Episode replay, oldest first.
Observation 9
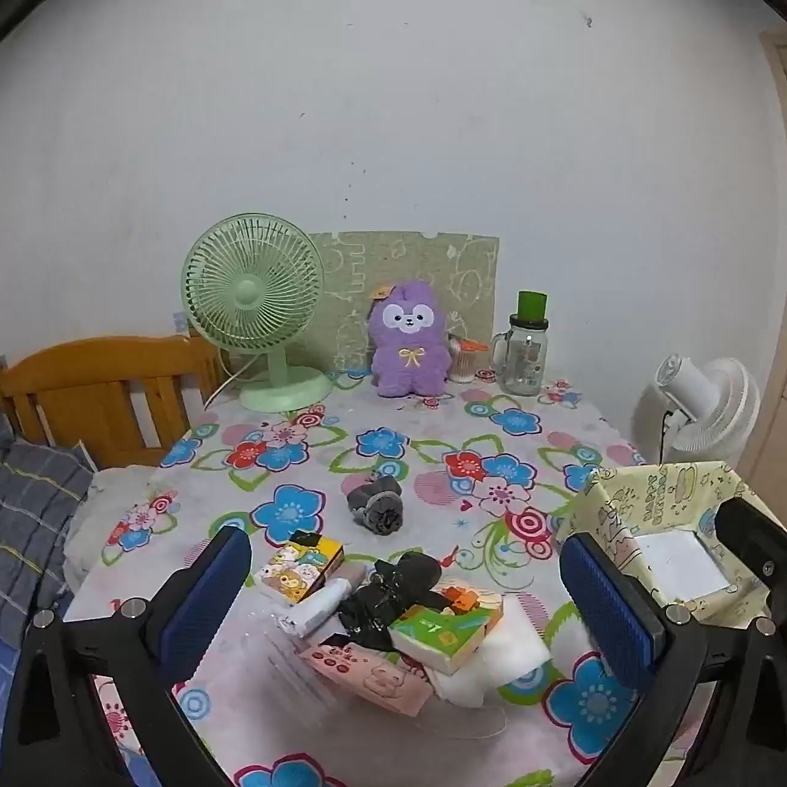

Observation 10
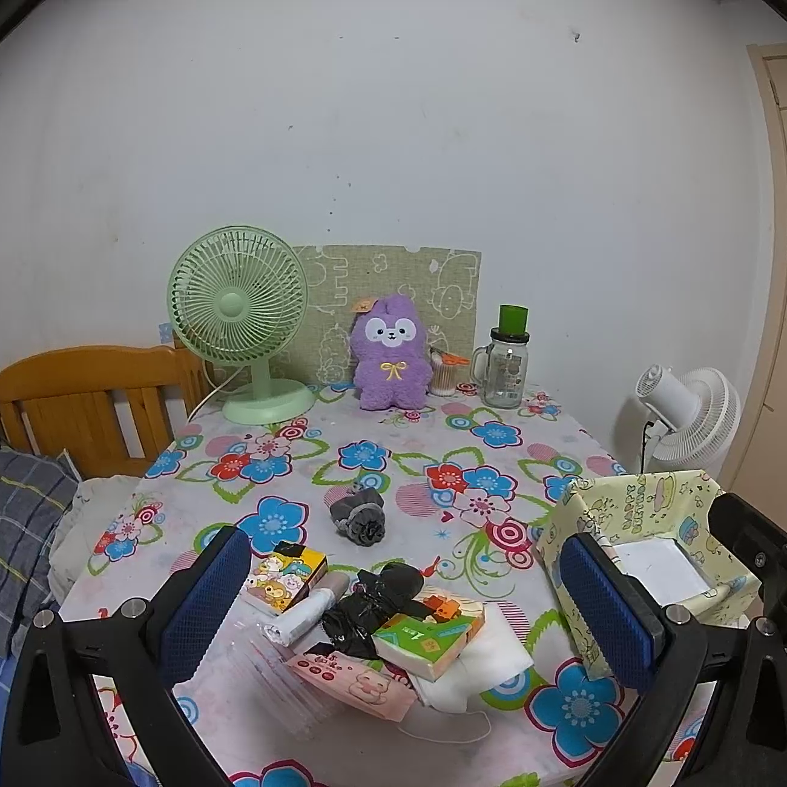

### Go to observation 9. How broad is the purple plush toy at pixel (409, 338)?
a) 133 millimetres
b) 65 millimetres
a

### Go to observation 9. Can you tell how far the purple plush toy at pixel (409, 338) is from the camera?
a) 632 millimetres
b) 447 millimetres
a

